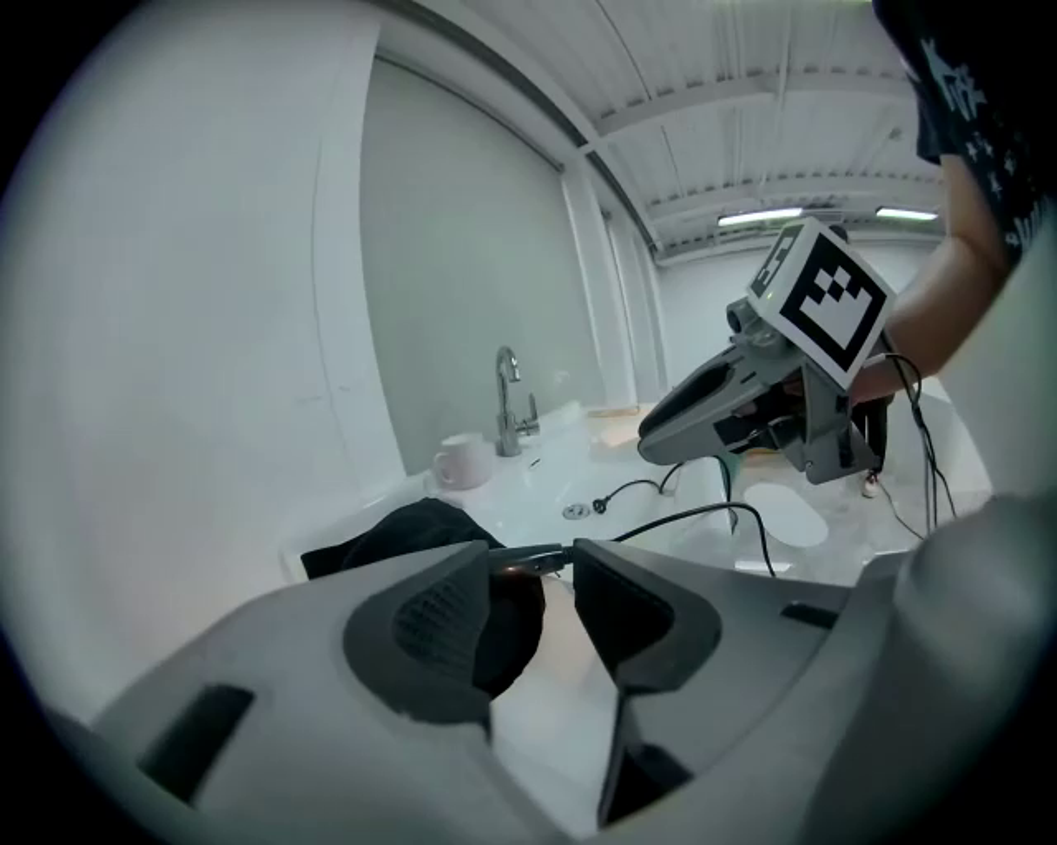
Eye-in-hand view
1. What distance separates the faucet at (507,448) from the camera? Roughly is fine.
Around 62 cm.
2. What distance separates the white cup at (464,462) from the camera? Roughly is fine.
Around 46 cm.
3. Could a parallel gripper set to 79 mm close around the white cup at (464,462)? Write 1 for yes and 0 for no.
0
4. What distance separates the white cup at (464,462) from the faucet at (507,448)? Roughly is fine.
Around 17 cm.
